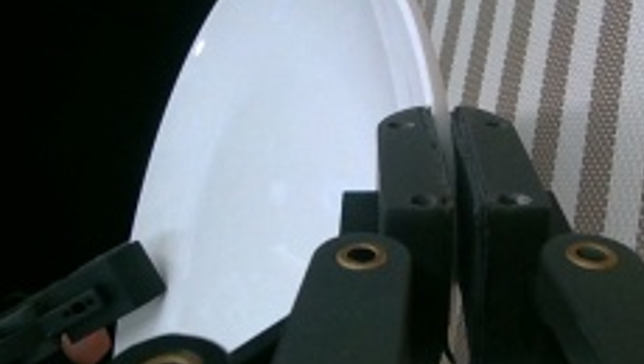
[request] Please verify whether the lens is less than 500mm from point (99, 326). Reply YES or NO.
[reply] YES.
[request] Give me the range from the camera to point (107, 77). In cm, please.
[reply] 98.6
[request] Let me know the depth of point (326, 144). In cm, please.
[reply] 19.7
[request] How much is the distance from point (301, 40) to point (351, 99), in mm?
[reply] 38
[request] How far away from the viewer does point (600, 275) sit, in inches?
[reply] 2.6
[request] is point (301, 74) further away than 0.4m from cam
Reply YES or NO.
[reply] NO.
